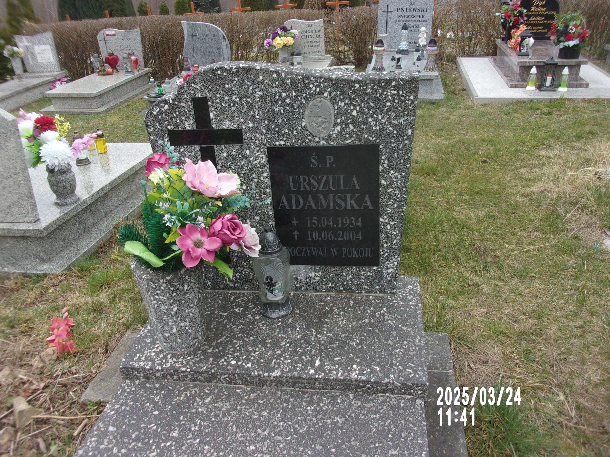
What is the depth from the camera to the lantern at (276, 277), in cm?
167.2
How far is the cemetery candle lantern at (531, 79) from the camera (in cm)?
534.0
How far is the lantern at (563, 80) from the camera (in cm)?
522.9
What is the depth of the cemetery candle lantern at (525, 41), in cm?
567.7
